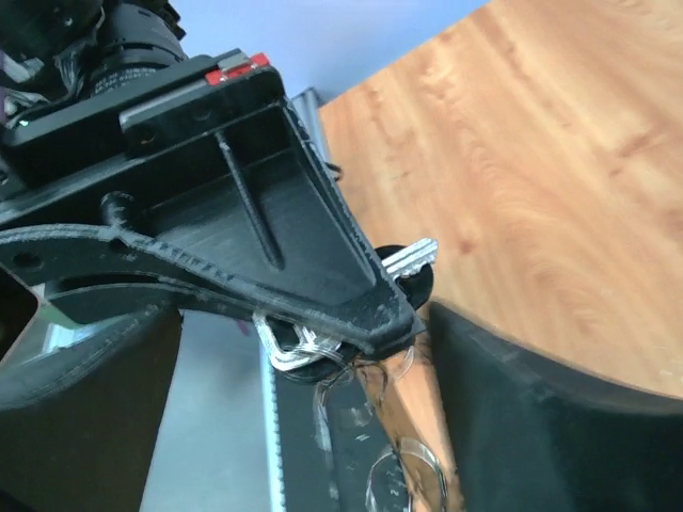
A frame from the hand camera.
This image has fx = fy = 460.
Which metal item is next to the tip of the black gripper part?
A silver key
what depth is pixel (134, 239) at
Round it. Answer in a sentence.
By my estimate, pixel (134, 239) is 12 cm from the camera.
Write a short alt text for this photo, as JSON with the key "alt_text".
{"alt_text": "A black gripper seen up close with a silver key by its tip, near a light wood-grain surface"}
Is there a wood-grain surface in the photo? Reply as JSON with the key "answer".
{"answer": "yes"}
Distance of pixel (114, 267) from the lens? Round it. Tell me briefly.
The z-distance from the camera to pixel (114, 267) is 13 cm.
Need depth of pixel (615, 290) from the camera. Round it. Tell me briefly.
The range from the camera to pixel (615, 290) is 37 cm.
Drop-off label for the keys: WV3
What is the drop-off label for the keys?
The drop-off label for the keys is WV3.
Which is nearer to us in this shot, the point at (409, 259) or pixel (91, 69)? Answer in a sentence.
Looking at the point at (409, 259) and pixel (91, 69), what sits nearer the lens is the point at (409, 259).
